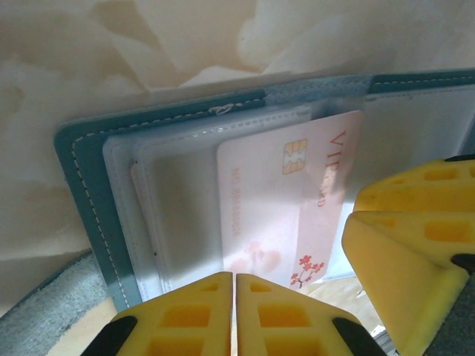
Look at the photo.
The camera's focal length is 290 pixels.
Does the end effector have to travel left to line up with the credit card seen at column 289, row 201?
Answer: no
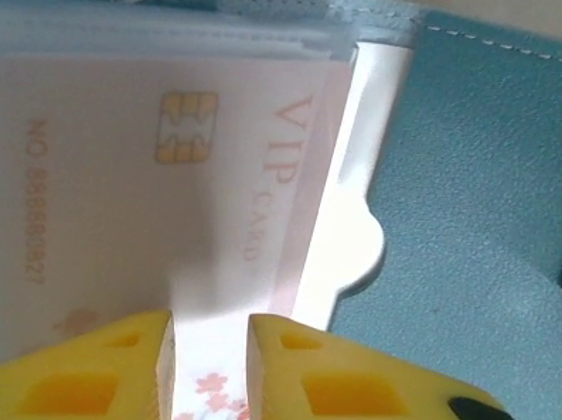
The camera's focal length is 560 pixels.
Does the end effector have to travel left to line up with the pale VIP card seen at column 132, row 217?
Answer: yes
